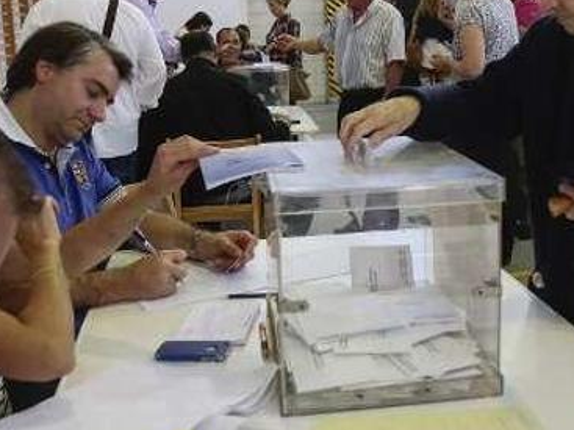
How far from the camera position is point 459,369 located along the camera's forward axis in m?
1.26

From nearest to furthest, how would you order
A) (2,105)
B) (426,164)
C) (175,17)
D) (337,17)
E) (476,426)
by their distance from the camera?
(476,426), (426,164), (2,105), (337,17), (175,17)

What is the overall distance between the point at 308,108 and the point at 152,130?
4.94 meters

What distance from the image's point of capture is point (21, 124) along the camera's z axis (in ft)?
6.27

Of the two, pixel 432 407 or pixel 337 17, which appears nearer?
pixel 432 407

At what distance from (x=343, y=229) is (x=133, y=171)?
8.89 ft

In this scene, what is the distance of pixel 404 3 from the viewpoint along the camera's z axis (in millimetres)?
8503

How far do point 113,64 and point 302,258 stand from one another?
78cm

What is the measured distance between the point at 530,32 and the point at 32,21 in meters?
2.82

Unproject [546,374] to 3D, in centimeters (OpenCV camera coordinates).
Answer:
(40, 24, 131)

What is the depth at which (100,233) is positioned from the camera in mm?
1746

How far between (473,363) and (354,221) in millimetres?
278

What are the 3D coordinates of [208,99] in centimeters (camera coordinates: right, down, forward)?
(-33, -49, 366)

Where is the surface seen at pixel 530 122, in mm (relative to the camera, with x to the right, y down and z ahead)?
(450, -170, 1559)

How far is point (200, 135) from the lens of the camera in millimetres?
3656

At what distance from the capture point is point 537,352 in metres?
1.39

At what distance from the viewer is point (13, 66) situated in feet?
6.54

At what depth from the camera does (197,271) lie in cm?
193

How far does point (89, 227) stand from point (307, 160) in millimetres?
551

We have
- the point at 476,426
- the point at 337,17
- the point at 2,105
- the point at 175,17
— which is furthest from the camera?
the point at 175,17

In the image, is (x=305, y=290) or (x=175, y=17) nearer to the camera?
(x=305, y=290)

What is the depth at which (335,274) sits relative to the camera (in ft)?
5.02

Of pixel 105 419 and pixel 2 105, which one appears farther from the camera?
pixel 2 105
